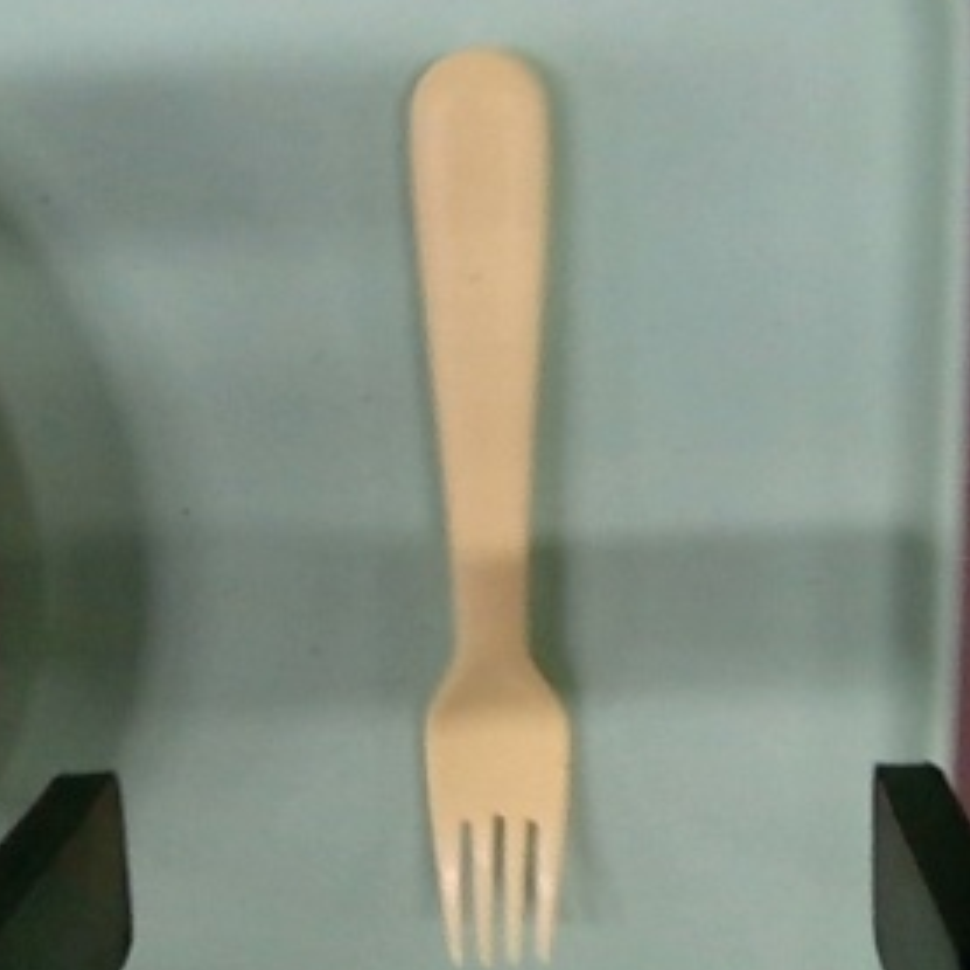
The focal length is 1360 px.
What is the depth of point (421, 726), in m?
0.247
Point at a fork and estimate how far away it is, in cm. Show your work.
Pixel: (485, 513)
Endpoints: (477, 50), (502, 960)
Size in the image = √((502 - 477)² + (960 - 50)²) = 910 px
True size ≈ 16.8 cm
Distance = focal length · true size / size in the image = 1360 · 16.8 / 910 = 25.1 cm
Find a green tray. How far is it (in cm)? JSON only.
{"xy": [796, 155], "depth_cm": 22.1}
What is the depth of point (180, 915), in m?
0.259
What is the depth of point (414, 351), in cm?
23.3
